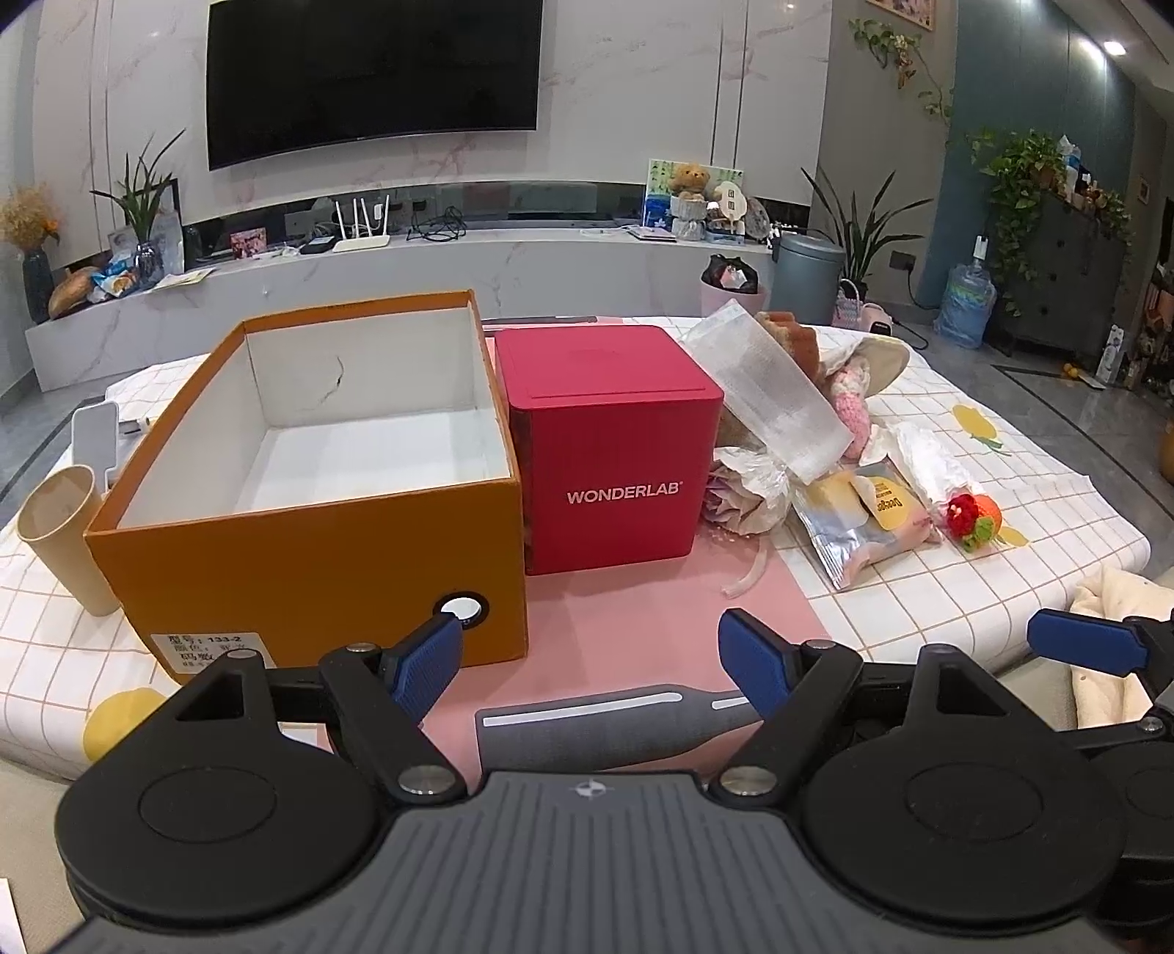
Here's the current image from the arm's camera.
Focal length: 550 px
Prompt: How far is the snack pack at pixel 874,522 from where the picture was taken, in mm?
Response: 343 mm or so.

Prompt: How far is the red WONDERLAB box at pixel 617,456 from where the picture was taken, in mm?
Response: 288 mm or so.

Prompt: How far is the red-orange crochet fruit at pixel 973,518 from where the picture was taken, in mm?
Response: 349 mm or so.

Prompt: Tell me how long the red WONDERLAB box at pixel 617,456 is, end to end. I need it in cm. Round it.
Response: Best guess, 15 cm.

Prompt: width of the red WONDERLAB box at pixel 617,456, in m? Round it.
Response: I'd say 0.11 m.

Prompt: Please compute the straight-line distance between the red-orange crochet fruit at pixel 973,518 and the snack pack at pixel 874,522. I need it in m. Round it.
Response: Best guess: 0.10 m.

